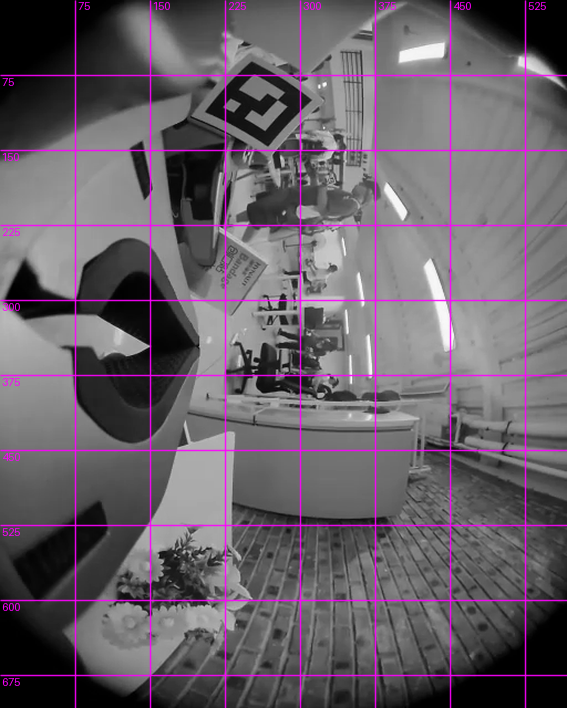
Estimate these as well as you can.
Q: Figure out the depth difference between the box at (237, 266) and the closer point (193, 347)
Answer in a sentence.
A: The box at (237, 266) is farther from the camera than point (193, 347) by 0.086 meters.
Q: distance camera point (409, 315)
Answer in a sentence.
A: Point (409, 315) has a depth from the camera of 2.674 meters.
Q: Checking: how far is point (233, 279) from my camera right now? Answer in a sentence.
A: The camera depth at point (233, 279) is 0.197 meters.
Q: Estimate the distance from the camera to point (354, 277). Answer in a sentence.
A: The camera sees point (354, 277) at a depth of 3.765 meters.
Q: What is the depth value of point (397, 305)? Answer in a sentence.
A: From the viewpoint of this photo, point (397, 305) is 3.051 meters away.
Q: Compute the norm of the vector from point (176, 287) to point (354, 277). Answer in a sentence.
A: The estimated distance from point (354, 277) to point (176, 287) is 4.524 meters.
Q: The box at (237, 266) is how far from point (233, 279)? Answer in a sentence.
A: The distance from point (233, 279) to the box at (237, 266) is 0.018 meters.
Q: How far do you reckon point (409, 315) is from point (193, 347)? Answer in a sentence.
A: Point (409, 315) and point (193, 347) sit about 3.626 meters from each other.
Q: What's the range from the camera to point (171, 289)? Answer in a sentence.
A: Point (171, 289) appears at a camera distance of 0.070 meters.
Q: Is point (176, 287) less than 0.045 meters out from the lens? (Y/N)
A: N
